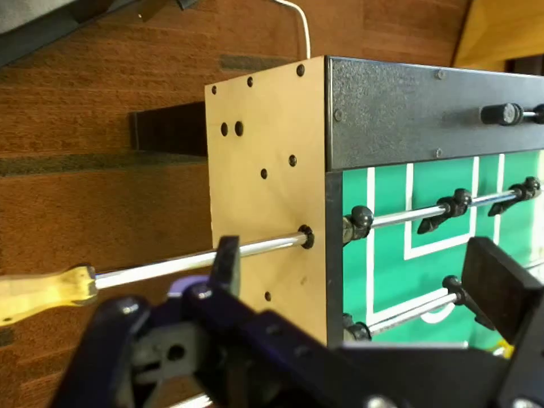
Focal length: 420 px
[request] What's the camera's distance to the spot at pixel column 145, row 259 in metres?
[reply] I'd say 1.292 m.
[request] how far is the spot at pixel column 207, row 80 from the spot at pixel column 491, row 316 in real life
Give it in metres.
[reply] Just about 1.298 m.
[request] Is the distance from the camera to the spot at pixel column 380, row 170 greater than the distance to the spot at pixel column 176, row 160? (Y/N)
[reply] N
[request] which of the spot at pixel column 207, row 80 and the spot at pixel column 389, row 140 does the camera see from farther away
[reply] My answer is the spot at pixel column 207, row 80.
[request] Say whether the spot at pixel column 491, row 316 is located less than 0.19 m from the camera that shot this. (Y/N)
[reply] Y
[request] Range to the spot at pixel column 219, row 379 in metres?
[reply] Roughly 0.107 m from the viewpoint.
